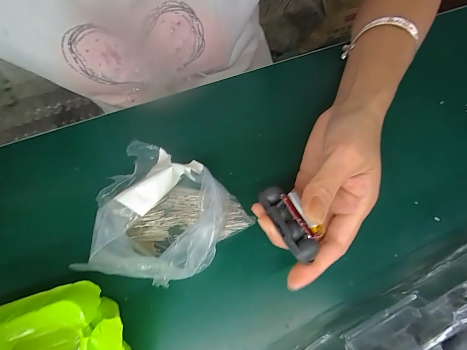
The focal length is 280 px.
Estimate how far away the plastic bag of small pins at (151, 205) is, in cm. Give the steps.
Edge pixels: (112, 177), (245, 228)
Physical size ≈ 13.0 cm
Apparent size = √((245 − 112)² + (228 − 177)²) = 142 px
Distance from the camera = focal length × physical size ÷ apparent size = 280 × 13.0 ÷ 142 = 25.6 cm
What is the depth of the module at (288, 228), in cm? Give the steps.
Edge pixels: (268, 187), (314, 259)
Physical size ≈ 6.1 cm
Apparent size = √((314 − 268)² + (259 − 187)²) = 85 px
Distance from the camera = focal length × physical size ÷ apparent size = 280 × 6.1 ÷ 85 = 20.1 cm
